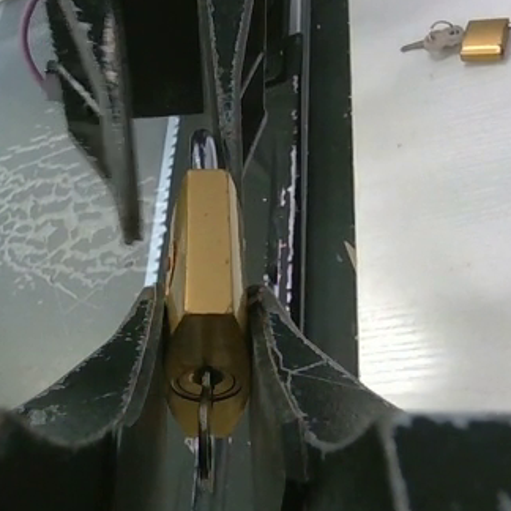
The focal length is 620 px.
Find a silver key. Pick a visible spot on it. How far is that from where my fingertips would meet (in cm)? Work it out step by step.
Where the fingertips would meet: at (211, 297), depth: about 14.9 cm
Silver key: at (445, 35), depth: about 42.9 cm
Forward = object depth - fingertip depth = 42.9 - 14.9 = 28.0 cm
Right of the fingertips: about 16.1 cm
Down from the fingertips: about -15.1 cm
Distance = sqrt(forward^2 + right^2 + down^2) = sqrt(28.0^2 + 16.1^2 + (-15.1)^2) = 35.7 cm
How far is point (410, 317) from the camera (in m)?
0.363
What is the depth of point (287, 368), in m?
0.093
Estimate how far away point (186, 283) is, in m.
0.112
